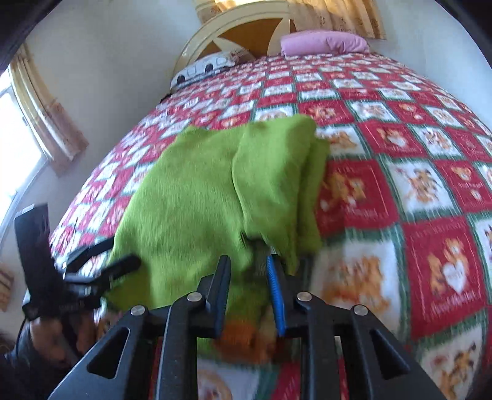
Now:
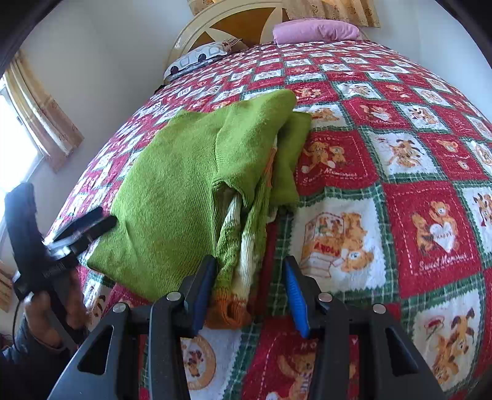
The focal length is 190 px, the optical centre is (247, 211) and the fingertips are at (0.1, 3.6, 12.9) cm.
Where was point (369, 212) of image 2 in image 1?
[388, 256]
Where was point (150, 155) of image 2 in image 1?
[158, 177]
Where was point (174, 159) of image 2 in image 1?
[185, 185]
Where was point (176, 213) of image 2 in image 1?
[193, 250]
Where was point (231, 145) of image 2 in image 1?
[251, 177]
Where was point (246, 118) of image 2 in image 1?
[265, 145]
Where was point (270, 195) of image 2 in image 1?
[296, 242]
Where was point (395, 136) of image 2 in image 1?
[412, 165]
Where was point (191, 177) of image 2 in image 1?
[206, 209]
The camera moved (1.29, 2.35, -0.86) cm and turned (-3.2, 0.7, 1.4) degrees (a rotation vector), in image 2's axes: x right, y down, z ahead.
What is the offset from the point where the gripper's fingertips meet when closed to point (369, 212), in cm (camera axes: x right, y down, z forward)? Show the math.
In image 1: (388, 256)
Lens distortion: too large to triangulate
Depth ≈ 12.0 cm
Right of the camera ≈ 9.0 cm
Down from the camera ≈ 0.0 cm
From the fingertips = (right, down, depth) - fingertips = (9.0, 0.0, 12.0) - (0.1, 3.6, 12.9) = (8.9, -3.6, -0.9) cm
Is that point where the fingertips would close? no
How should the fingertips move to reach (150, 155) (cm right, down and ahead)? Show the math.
In image 1: (158, 177)
Lens distortion: too large to triangulate
Depth ≈ 21.2 cm
Right of the camera ≈ -12.5 cm
Down from the camera ≈ -7.3 cm
From the fingertips = (right, down, depth) - fingertips = (-12.5, -7.3, 21.2) - (0.1, 3.6, 12.9) = (-12.6, -10.9, 8.3) cm
Is that point where the fingertips would close? no
